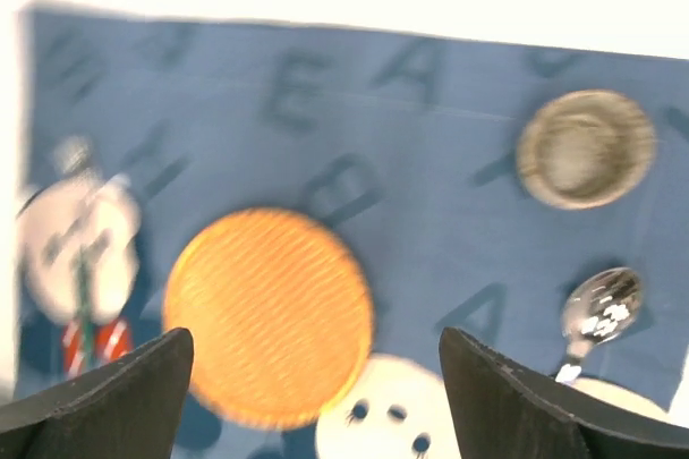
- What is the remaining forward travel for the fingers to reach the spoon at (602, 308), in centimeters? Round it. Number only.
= 10
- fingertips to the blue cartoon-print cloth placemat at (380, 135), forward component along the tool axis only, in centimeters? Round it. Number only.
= 22
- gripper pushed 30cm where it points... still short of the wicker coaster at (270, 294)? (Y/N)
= N
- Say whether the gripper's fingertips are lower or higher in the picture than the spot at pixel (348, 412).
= higher
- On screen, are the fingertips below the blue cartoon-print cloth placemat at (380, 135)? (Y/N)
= Y
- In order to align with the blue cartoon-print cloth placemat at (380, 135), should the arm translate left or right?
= right
